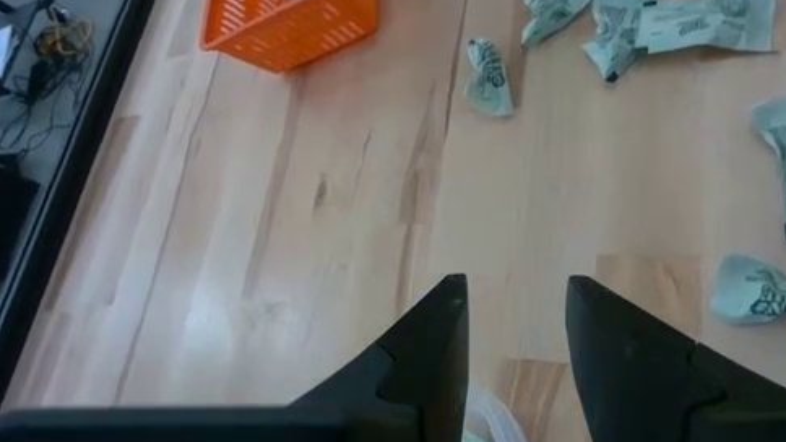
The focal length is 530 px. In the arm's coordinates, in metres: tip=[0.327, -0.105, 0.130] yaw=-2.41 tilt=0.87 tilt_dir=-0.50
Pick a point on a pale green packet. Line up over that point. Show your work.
Pale green packet: at (760, 293)
Going straight down, the gripper lands at: (609, 377)
Error right in the picture ≈ 0.059 m
Error up in the picture ≈ 0.024 m
Picture right, in the arm's axes = (cos(yaw), sin(yaw)) = (cos(-2.41), sin(-2.41)) = (-0.744, -0.668)
Picture up, in the arm's axes = (-sin(yaw), cos(yaw)) = (0.668, -0.744)
Move = error right * picture right + error up * picture up = 0.059 * (-0.744, -0.668) + 0.024 * (0.668, -0.744) = (-0.028, -0.057) m
New position = tip + move = (0.327, -0.105) + (-0.028, -0.057) = (0.299, -0.162) m
Length of the move = sqrt((-0.028)^2 + (-0.057)^2) = 0.064 m
Already lined up (within 0.02 m)? 0.064 >= 0.02, so no
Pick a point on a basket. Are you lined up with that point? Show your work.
Basket: at (273, 30)
Going straight down, the gripper lands at: (609, 377)
Error right in the picture ≈ -0.177 m
Error up in the picture ≈ 0.211 m
Picture right, in the arm's axes = (cos(yaw), sin(yaw)) = (cos(-2.41), sin(-2.41)) = (-0.744, -0.668)
Picture up, in the arm's axes = (-sin(yaw), cos(yaw)) = (0.668, -0.744)
Move = error right * picture right + error up * picture up = -0.177 * (-0.744, -0.668) + 0.211 * (0.668, -0.744) = (0.273, -0.039) m
New position = tip + move = (0.327, -0.105) + (0.273, -0.039) = (0.600, -0.144) m
Length of the move = sqrt(0.273^2 + (-0.039)^2) = 0.276 m
Lined up (within 0.02 m)? 0.276 >= 0.02, so no
